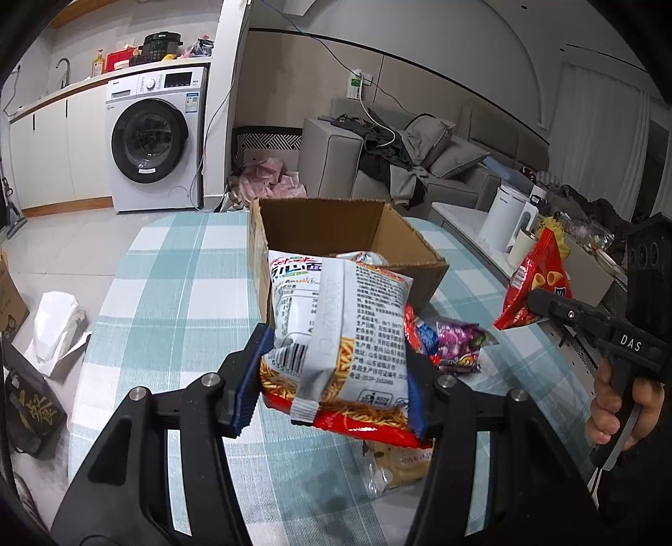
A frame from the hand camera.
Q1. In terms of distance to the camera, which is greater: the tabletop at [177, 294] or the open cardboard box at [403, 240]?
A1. the open cardboard box

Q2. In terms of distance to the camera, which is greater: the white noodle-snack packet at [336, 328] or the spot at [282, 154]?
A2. the spot at [282, 154]

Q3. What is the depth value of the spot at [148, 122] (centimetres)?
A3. about 127.1 centimetres

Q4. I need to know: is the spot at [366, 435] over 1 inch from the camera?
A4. yes

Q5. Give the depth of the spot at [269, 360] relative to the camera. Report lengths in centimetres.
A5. about 9.0 centimetres

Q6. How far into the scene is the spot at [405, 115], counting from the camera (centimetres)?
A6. about 214.4 centimetres

